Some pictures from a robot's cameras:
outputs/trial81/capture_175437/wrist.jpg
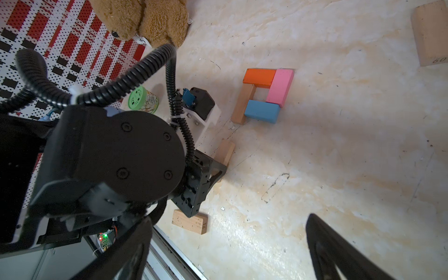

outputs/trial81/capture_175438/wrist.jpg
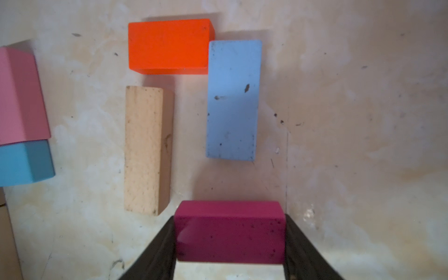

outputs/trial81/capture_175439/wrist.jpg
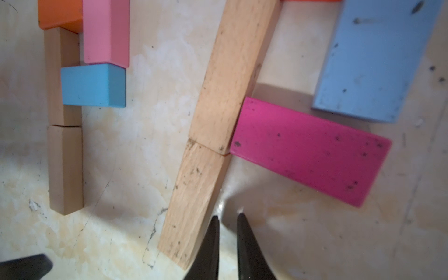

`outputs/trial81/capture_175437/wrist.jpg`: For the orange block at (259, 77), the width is 1.3 inches.
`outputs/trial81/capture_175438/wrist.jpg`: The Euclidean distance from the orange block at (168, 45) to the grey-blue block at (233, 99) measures 1.9 inches.
